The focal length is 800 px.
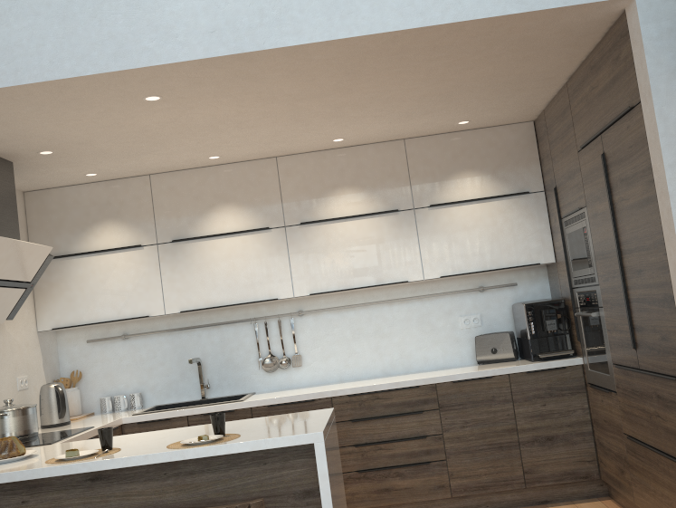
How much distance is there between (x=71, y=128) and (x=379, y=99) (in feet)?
5.22

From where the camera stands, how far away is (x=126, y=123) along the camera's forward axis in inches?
161

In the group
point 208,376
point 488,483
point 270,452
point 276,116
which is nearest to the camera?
point 270,452

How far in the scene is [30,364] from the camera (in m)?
5.18

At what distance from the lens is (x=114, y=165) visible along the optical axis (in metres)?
4.98

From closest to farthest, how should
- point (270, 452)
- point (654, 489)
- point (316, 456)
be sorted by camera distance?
point (316, 456)
point (270, 452)
point (654, 489)

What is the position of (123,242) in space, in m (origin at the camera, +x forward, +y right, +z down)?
(5.36, -1.43, -0.08)

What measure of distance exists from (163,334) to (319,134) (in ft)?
6.08

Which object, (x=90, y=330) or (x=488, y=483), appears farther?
(x=90, y=330)

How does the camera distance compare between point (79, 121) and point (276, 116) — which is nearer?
point (79, 121)

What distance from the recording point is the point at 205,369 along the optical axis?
5.59 metres

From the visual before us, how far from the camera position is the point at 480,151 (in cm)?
528

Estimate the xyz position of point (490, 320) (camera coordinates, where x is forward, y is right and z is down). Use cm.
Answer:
(552, 104, 45)

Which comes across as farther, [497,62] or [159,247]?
[159,247]

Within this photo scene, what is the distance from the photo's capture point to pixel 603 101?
380 centimetres

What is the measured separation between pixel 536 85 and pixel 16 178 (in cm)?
318

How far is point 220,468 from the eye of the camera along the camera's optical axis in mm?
3371

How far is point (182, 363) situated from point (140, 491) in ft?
7.35

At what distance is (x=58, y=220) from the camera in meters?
5.39

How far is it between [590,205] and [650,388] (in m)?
1.04

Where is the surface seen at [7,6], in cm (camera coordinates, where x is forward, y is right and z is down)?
(334, -137, -103)

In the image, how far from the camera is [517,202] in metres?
5.25

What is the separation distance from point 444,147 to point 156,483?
9.64 feet
